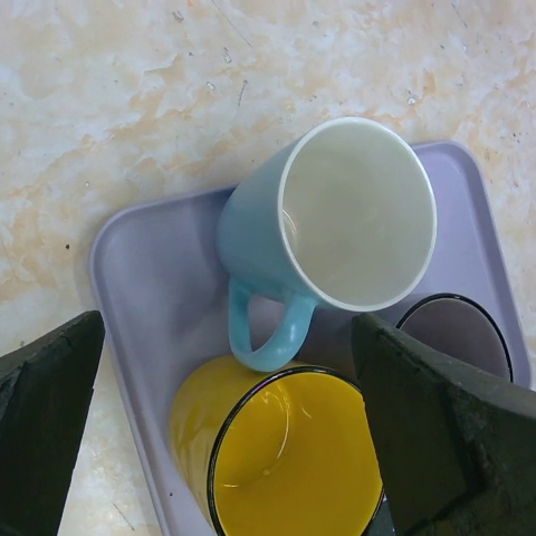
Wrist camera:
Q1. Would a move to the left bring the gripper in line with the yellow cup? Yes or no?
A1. no

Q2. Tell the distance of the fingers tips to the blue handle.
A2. The gap from the gripper tips to the blue handle is around 4 cm.

